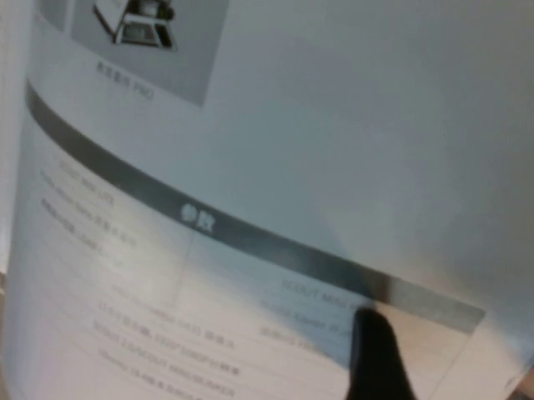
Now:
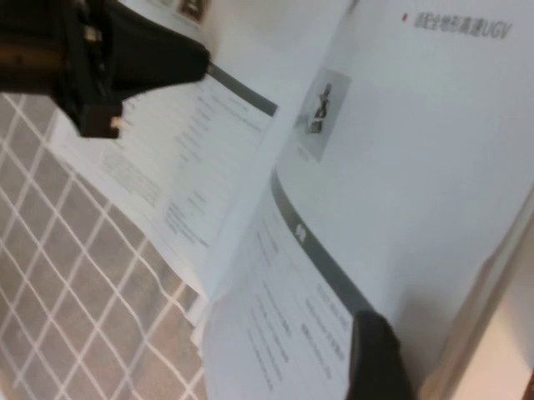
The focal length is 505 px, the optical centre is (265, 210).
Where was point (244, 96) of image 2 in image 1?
out of view
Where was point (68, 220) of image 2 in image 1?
out of view
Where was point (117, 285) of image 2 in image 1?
out of view
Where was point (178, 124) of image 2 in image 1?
out of view
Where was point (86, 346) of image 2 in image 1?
out of view
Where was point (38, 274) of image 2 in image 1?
out of view
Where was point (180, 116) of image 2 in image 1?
out of view
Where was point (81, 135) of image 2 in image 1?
out of view
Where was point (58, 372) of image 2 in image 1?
out of view
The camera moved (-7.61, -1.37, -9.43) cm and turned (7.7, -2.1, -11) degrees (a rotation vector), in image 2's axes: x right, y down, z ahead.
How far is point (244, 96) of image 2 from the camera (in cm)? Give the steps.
Same point in image 1: out of view, so can't triangulate
Depth ~ 30.0 cm
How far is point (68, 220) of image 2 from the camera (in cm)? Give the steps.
Same point in image 1: out of view, so can't triangulate
Depth ~ 43.1 cm
